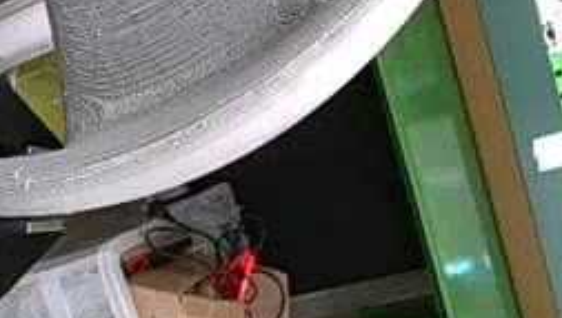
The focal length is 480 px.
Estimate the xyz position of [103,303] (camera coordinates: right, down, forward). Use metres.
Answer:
(-0.272, 0.220, 0.704)

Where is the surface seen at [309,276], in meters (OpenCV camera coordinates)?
(0.074, 0.315, 1.268)

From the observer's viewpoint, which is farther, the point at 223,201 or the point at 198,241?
the point at 223,201

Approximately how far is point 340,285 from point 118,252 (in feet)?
2.34

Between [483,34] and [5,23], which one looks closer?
[483,34]

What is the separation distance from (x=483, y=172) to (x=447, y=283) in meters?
0.10

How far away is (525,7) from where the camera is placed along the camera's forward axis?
28.7 cm

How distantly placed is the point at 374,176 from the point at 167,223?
580 mm

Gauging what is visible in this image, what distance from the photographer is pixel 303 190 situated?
124.9 centimetres

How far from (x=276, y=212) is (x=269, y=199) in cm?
3.9

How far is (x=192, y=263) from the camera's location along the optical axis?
2.620ft

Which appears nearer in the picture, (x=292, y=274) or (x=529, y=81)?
(x=529, y=81)

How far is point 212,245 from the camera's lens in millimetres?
902

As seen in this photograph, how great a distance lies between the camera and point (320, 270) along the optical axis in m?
1.26

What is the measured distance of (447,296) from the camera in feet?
1.44

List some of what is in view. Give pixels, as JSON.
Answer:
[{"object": "gray wheel", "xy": [225, 123]}]

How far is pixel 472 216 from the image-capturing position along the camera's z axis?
0.43m

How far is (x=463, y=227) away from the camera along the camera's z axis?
0.43 metres
